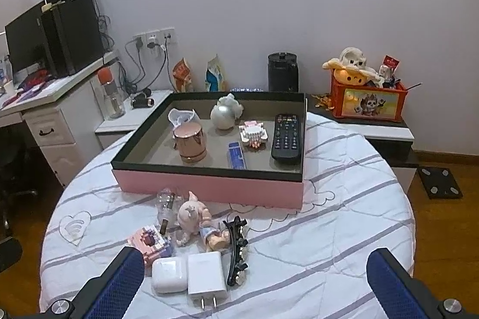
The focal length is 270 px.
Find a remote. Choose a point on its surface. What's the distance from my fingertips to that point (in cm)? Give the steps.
Where the fingertips would meet: at (256, 248), depth: about 12.9 cm
Remote: at (287, 138), depth: about 43.6 cm
Ahead = object depth - fingertip depth = 43.6 - 12.9 = 30.7 cm
Right of the fingertips: about 5.4 cm
Down from the fingertips: about -9.6 cm
Straight-line distance = sqrt(ahead^2 + right^2 + down^2) = sqrt(30.7^2 + 5.4^2 + (-9.6)^2) = 32.6 cm
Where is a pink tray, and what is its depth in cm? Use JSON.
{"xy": [211, 186], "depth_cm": 35.0}
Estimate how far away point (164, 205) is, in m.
0.332
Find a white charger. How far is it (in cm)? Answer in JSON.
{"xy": [207, 274], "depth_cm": 26.5}
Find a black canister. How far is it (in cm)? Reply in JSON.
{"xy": [283, 71], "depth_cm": 110.1}
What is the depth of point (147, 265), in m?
0.286
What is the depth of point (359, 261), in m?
0.278
